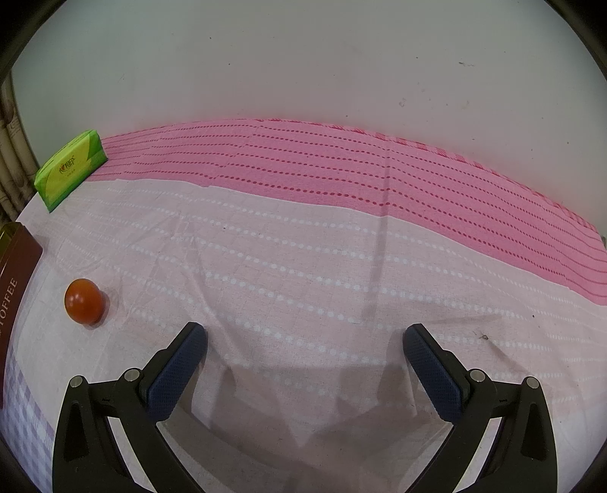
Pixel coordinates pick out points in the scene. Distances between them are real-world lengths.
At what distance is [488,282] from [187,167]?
0.937 feet

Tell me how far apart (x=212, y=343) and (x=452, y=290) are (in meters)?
0.144

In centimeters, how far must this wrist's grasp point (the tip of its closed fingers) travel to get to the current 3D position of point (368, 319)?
3.5

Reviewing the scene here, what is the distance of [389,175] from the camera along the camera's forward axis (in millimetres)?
193

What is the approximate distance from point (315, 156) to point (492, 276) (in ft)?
0.614

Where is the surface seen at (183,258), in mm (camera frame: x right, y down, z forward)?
(-80, 1, 140)

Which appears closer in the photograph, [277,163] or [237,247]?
[237,247]

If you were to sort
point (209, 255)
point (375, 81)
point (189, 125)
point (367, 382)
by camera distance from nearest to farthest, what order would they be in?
point (367, 382) → point (209, 255) → point (375, 81) → point (189, 125)

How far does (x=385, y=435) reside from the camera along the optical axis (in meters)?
0.080

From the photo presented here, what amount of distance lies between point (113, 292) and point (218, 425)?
116 mm

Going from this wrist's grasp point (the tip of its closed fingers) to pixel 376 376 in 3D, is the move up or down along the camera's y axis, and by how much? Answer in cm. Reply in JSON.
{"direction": "down", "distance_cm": 2.1}

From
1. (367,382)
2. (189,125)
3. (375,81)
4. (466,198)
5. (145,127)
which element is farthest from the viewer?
(145,127)

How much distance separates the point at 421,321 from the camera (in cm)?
11.4

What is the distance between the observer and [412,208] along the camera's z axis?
168 millimetres

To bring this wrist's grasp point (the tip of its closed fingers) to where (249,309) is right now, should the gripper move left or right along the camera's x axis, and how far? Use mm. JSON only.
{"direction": "left", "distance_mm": 30}

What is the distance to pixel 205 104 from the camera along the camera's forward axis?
0.866ft

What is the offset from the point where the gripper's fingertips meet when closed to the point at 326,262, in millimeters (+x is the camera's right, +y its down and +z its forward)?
(12, -33, 9)

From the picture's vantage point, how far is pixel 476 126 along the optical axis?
19.1 centimetres

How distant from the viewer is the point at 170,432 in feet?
0.251

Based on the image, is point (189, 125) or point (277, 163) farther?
point (189, 125)

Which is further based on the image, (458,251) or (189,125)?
(189,125)

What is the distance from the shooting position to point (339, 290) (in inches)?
5.02

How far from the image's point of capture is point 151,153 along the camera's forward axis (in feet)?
0.785

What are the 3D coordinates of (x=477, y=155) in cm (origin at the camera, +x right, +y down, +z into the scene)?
(22.1, -13.1, 21.8)

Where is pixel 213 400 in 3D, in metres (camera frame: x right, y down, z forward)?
(-0.044, 0.069, 0.090)

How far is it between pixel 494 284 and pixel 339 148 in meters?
0.189

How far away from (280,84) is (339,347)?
0.938ft
